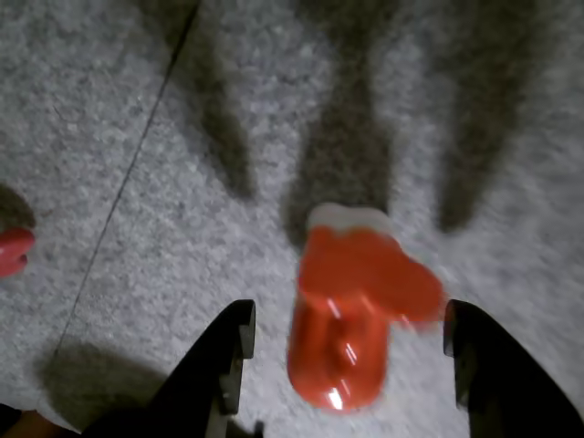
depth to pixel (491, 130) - 11.2 centimeters.
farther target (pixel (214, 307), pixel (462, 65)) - Pixel (214, 307).
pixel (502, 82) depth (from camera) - 10.4 centimeters.
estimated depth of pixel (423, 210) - 13.3 centimeters.
